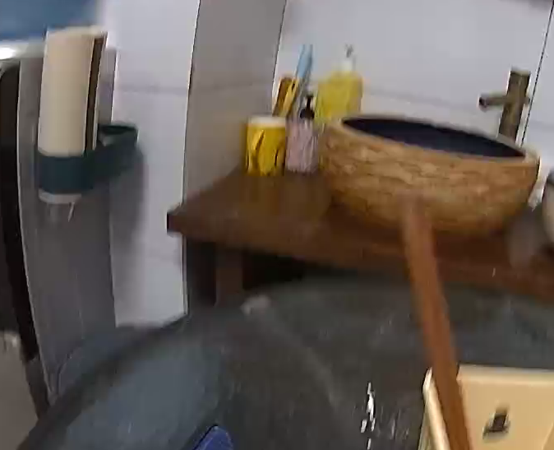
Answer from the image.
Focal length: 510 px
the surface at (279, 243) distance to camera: 77cm
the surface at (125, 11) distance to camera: 81cm
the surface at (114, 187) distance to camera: 92cm
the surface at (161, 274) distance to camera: 94cm
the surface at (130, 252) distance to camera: 95cm
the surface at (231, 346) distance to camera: 49cm
